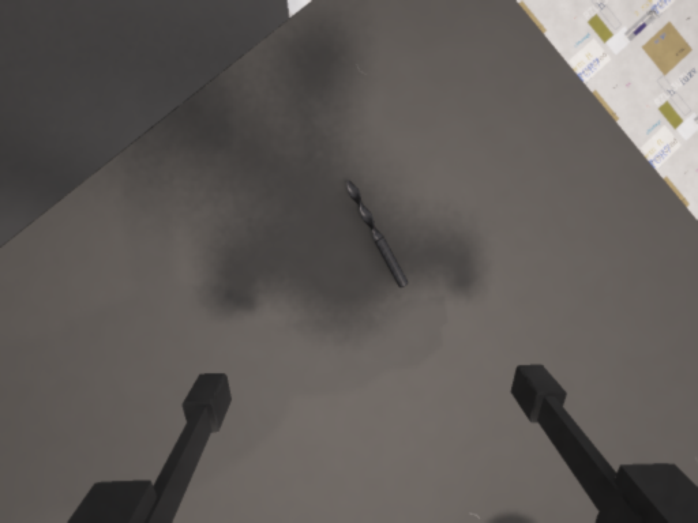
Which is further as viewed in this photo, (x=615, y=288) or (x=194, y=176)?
(x=615, y=288)

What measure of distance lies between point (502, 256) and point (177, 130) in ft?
0.65

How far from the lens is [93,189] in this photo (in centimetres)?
16.8

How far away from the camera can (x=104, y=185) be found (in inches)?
6.65

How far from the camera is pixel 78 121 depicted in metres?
0.35

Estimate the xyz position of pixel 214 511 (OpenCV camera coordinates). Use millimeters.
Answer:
(-72, 135, 170)

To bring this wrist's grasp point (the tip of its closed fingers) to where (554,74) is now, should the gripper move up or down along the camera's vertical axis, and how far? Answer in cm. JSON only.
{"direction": "up", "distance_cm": 16.3}

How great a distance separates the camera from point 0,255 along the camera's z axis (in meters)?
0.16

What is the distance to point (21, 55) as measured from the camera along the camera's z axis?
26.5cm

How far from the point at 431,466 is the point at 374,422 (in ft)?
0.14

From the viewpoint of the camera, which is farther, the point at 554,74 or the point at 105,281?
the point at 554,74

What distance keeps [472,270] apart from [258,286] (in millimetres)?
124

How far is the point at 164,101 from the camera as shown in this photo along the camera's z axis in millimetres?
415

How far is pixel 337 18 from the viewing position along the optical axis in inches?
7.22

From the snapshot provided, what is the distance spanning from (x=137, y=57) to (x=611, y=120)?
17.26 inches

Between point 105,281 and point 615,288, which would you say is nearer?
point 105,281

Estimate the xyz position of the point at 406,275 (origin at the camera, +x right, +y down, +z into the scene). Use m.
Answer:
(0.034, 0.008, 0.183)

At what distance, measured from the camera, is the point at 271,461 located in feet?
0.57

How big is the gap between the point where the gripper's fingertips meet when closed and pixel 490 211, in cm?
12.7

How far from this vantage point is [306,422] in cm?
17.5

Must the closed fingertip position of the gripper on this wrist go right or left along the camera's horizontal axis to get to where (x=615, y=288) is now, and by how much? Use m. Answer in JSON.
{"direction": "right", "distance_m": 0.156}

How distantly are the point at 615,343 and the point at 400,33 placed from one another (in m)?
0.23

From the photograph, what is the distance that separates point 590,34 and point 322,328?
1.44 metres

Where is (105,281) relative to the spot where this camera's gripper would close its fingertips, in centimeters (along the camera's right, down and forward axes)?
(-13.8, -3.6, 4.7)

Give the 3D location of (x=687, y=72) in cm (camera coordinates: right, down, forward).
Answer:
(116.6, -65.0, 108.6)
